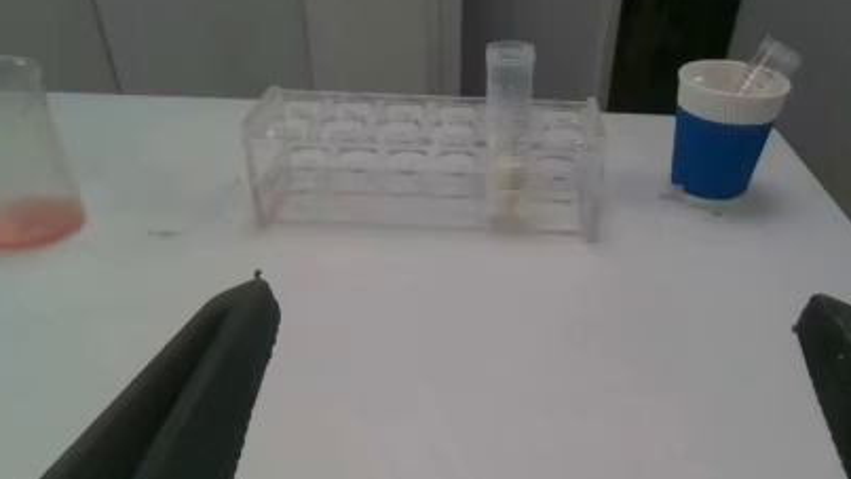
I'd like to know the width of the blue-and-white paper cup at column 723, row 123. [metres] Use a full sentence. In reality, the blue-and-white paper cup at column 723, row 123 is 0.06 m wide.
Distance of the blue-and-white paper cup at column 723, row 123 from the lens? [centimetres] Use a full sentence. Relative to the camera, the blue-and-white paper cup at column 723, row 123 sits at a depth of 48 cm.
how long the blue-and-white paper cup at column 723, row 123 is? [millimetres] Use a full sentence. The true length of the blue-and-white paper cup at column 723, row 123, not its pixel size, is 103 mm.
